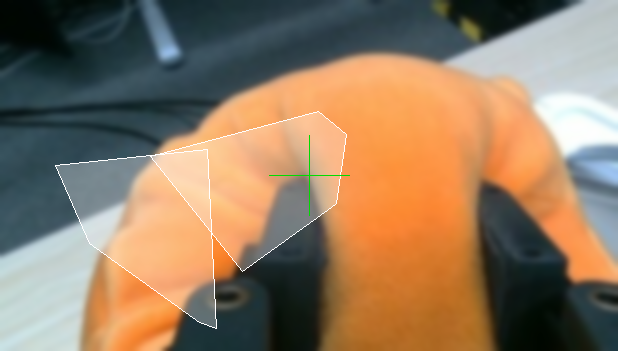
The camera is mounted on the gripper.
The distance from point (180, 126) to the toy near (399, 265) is 145.7 cm.
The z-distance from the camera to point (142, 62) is 173.0 cm.
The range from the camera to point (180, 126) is 148.5 cm.
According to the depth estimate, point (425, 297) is 8.3 cm from the camera.
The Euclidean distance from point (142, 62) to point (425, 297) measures 178.3 cm.
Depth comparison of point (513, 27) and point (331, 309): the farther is point (513, 27).
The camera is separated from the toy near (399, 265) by 8.6 cm.
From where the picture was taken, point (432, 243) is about 8.8 cm away.
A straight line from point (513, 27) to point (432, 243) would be 166.4 cm long.
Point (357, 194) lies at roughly 9.4 cm from the camera.
